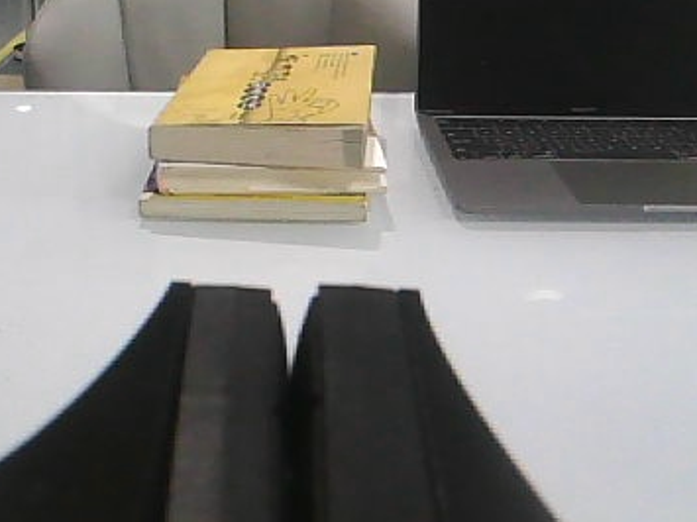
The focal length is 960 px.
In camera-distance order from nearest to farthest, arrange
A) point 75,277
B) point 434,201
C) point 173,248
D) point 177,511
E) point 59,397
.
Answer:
1. point 177,511
2. point 59,397
3. point 75,277
4. point 173,248
5. point 434,201

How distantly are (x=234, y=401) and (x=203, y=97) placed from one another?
0.612m

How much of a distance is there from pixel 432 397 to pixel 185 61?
3.669 ft

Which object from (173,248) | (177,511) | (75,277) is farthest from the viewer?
(173,248)

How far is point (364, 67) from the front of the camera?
0.745m

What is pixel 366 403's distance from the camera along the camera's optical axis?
0.093 meters

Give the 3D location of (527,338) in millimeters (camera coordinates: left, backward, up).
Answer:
(-94, -525, -40)

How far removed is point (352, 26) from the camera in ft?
3.761

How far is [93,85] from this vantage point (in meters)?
1.087

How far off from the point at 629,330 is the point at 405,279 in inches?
4.99

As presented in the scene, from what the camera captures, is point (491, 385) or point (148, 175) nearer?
point (491, 385)

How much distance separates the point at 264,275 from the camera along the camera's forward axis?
579mm

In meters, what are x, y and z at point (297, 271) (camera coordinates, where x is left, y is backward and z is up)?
(0.031, -0.585, -0.006)

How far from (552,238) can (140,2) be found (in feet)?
2.225

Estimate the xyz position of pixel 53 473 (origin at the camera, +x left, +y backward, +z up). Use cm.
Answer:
(2.3, -7.8, -1.7)

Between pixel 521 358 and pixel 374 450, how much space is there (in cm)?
43.0

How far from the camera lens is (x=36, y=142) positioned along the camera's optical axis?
772 mm

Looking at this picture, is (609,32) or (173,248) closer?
(173,248)

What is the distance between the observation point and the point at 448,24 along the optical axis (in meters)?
0.818

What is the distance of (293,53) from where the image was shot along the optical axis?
792mm

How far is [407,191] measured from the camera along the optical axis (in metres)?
0.702

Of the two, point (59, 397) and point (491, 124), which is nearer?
point (59, 397)
